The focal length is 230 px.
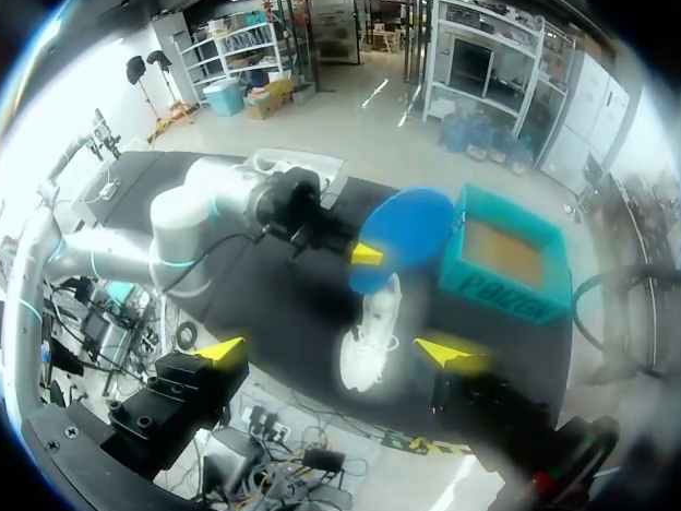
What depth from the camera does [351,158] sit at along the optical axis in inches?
83.14

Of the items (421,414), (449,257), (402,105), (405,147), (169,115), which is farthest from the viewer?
(169,115)

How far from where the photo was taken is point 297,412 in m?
0.990

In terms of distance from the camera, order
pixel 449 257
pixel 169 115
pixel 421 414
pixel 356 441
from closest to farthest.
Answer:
pixel 421 414, pixel 449 257, pixel 356 441, pixel 169 115

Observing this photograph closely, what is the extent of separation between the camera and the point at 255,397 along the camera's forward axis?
102.4 cm

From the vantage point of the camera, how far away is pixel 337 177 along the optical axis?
0.722 meters

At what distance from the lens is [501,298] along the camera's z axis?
49.9cm

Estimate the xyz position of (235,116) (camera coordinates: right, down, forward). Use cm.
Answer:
(-165.1, -223.1, 290.1)

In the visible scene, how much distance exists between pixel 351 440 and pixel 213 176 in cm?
125.9

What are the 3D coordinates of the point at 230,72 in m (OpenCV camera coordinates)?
(-1.758, -3.025, 2.562)

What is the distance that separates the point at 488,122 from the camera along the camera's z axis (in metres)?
1.800

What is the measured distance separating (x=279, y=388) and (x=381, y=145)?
2.317 m

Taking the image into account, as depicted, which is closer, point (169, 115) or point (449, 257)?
point (449, 257)

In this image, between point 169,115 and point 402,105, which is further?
point 169,115

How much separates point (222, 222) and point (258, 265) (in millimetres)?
258

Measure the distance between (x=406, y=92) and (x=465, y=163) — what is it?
6.556 ft

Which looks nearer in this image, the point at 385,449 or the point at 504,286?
the point at 504,286

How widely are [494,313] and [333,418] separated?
963mm

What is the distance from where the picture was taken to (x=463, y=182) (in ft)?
6.212

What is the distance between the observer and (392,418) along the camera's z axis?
43.9 cm

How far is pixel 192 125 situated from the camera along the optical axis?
304.9 centimetres

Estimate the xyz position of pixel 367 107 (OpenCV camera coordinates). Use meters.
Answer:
(0.383, -2.024, 2.674)

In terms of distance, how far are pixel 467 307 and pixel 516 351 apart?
0.727 ft
